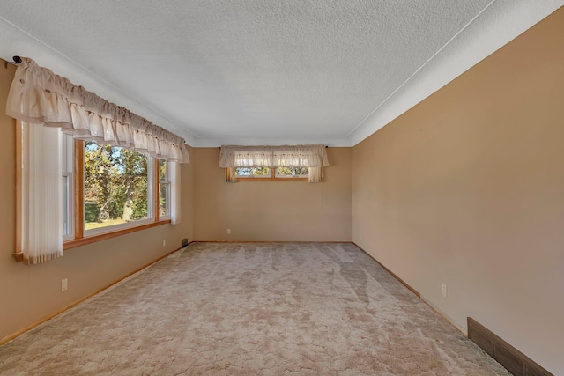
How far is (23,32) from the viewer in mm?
1925

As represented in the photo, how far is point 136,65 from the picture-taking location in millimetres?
2396

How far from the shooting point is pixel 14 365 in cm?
170

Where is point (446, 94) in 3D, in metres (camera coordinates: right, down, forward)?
(1.55, -0.88, 2.35)

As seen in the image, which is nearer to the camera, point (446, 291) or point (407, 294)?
point (446, 291)

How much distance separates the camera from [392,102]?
11.1 ft

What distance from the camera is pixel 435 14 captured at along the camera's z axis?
1.67 metres

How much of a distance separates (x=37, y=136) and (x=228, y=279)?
8.21 ft

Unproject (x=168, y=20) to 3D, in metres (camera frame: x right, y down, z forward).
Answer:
(-0.79, -1.17, 1.74)

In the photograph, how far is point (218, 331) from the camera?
2139 mm

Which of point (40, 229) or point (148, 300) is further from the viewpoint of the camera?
point (148, 300)

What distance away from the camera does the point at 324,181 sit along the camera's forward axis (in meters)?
5.68

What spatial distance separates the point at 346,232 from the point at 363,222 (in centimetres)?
80

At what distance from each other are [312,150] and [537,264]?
4.35 metres

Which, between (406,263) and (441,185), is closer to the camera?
(441,185)

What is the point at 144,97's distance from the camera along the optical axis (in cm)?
324

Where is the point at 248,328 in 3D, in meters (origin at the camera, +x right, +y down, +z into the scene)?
(-0.30, 1.24, 2.18)

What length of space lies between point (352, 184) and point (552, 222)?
4291 millimetres

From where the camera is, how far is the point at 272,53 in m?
2.16

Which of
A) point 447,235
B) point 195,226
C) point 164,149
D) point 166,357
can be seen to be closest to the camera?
point 166,357

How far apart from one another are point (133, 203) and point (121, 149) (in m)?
0.84

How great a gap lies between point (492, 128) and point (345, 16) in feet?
4.37

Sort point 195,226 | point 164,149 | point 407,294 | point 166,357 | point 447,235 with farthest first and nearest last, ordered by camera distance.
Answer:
point 195,226 → point 164,149 → point 407,294 → point 447,235 → point 166,357
